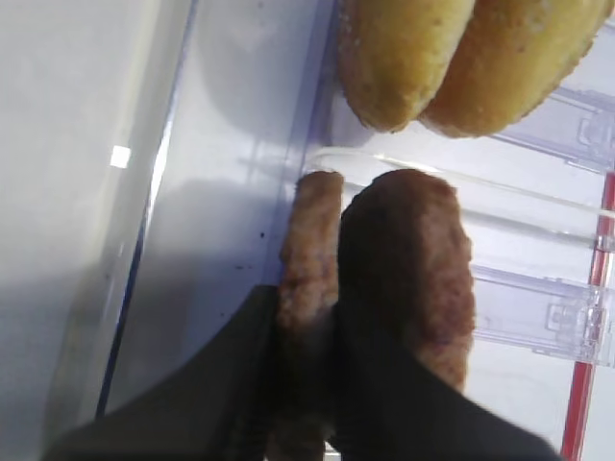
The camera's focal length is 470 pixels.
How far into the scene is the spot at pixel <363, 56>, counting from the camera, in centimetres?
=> 14.1 centimetres
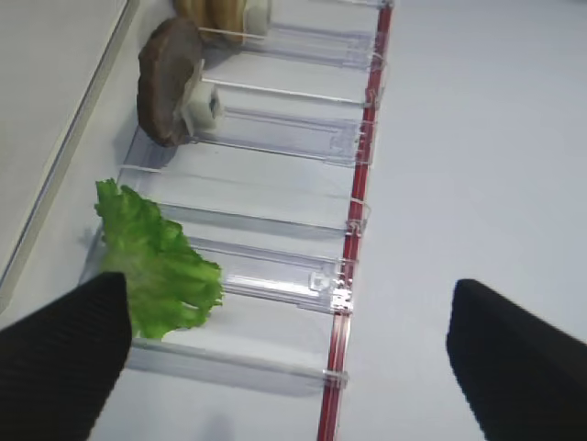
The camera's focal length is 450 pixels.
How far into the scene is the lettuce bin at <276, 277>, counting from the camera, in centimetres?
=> 32.0 centimetres
